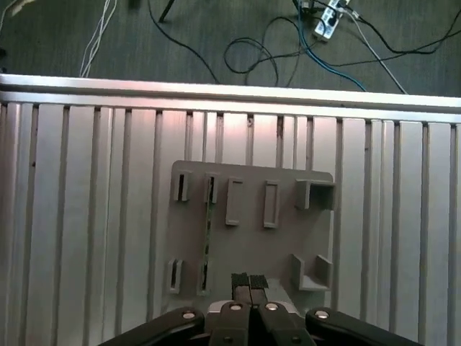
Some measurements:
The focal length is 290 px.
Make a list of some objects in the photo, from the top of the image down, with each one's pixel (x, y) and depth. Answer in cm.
1. white power strip: [325, 34]; 120.7 cm
2. white cable: [95, 41]; 120.8 cm
3. blue cable: [309, 52]; 122.5 cm
4. green circuit board: [209, 205]; 34.0 cm
5. gray plastic fixture board: [224, 220]; 36.1 cm

